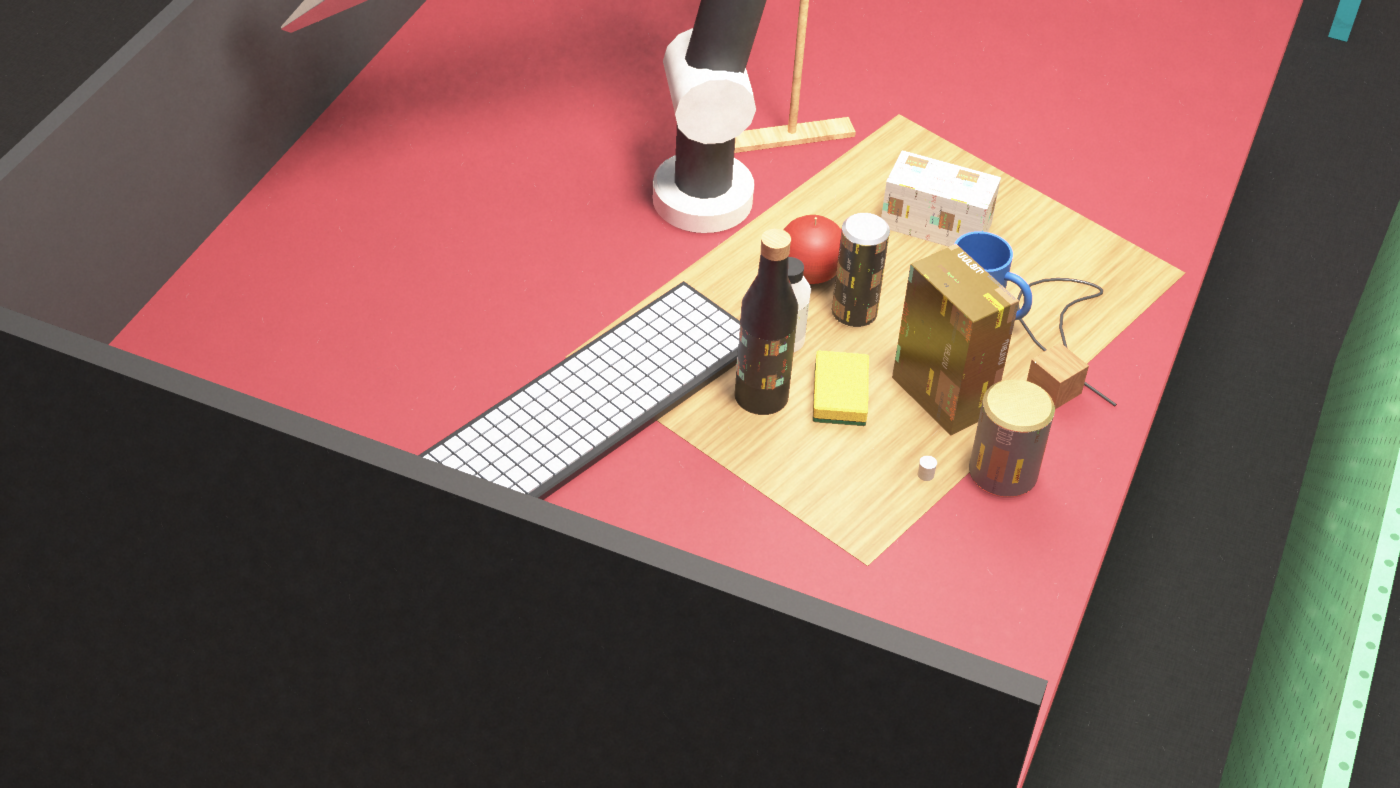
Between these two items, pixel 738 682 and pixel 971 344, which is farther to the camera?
pixel 971 344

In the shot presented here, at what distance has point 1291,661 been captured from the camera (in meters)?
2.249

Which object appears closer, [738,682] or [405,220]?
[738,682]

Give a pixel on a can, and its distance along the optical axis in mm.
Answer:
(1011, 437), 1957 mm

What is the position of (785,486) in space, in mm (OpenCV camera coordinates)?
(90, 98, 2026)

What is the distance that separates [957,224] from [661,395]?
1.446 feet

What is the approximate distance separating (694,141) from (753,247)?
14.8 cm

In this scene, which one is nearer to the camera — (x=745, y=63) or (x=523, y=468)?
(x=523, y=468)

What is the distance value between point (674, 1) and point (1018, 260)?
0.655 meters

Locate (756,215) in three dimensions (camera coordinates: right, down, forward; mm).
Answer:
(68, -216, 2326)

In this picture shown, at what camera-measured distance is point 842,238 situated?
2.118 meters

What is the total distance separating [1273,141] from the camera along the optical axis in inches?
147.64

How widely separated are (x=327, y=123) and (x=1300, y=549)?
1449mm

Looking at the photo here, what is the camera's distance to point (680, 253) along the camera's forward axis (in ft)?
7.458

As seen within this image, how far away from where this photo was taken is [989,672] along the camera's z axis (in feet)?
3.907

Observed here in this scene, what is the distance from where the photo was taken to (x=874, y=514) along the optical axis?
200.4 cm

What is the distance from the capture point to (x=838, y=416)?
81.92 inches

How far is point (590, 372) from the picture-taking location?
2107mm
